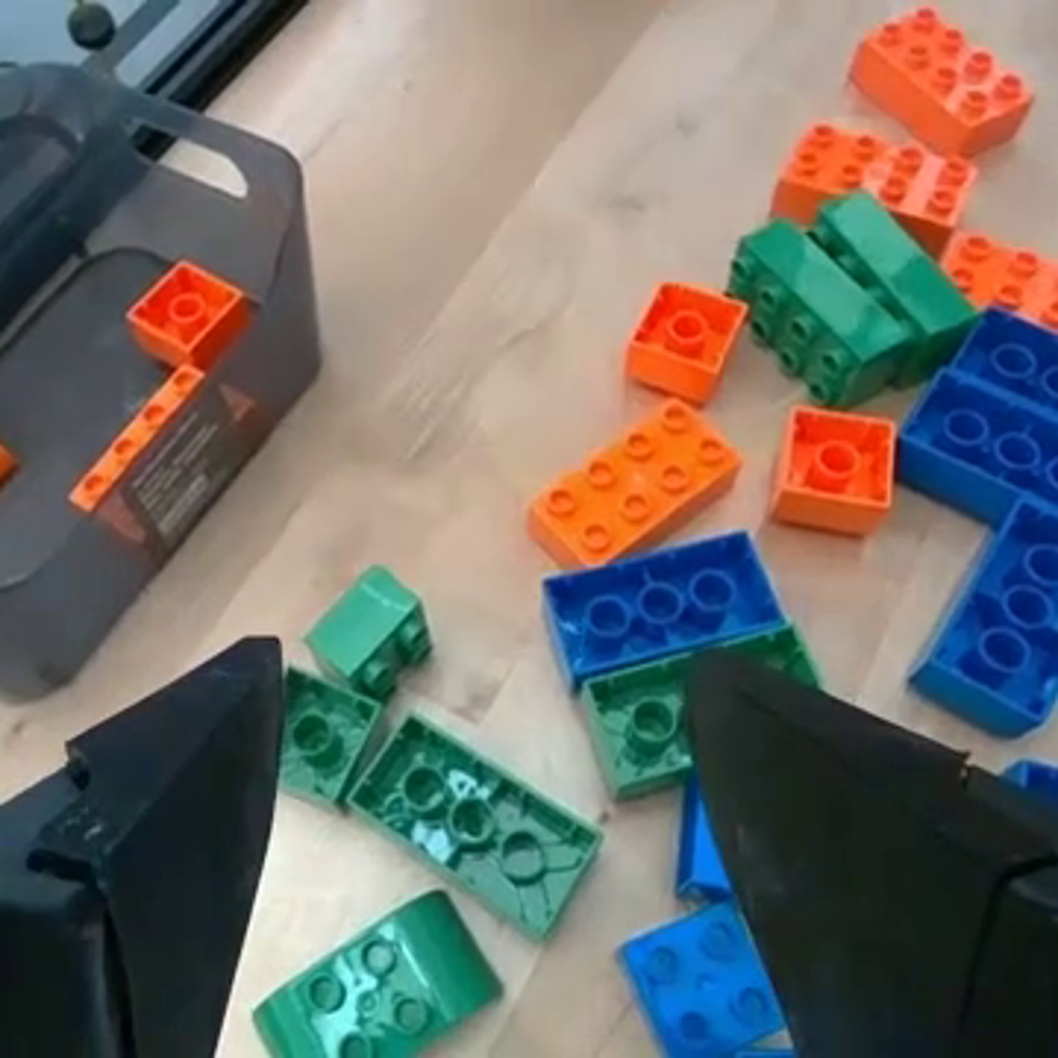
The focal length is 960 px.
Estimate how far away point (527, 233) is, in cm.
39.0
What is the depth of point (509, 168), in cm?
40.8
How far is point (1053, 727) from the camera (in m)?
0.28
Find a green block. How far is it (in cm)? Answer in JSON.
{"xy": [371, 642], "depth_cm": 28.3}
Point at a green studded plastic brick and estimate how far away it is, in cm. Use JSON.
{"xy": [489, 833], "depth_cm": 26.7}
